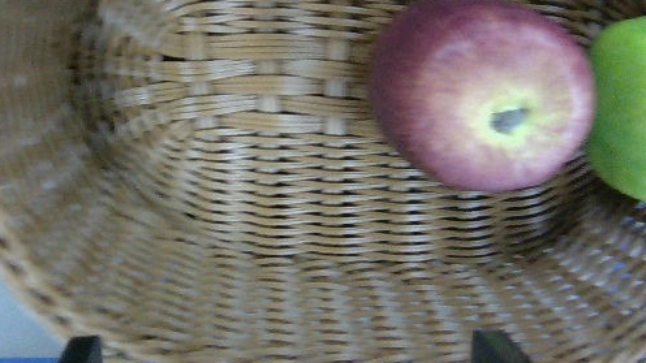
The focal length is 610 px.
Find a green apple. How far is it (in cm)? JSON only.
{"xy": [619, 147], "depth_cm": 23.1}
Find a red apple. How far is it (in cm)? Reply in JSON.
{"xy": [483, 86], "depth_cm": 20.3}
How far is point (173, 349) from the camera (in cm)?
23.4
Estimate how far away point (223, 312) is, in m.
0.256
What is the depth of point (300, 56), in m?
0.262
